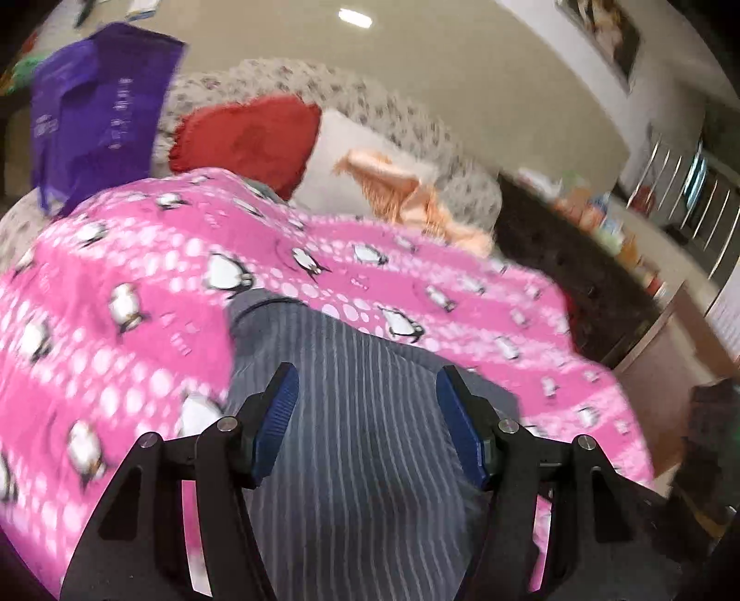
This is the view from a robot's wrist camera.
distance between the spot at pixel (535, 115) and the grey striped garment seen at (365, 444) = 160.5 centimeters.
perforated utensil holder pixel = No perforated utensil holder in view.
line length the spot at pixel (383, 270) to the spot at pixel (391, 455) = 26.7 centimeters.
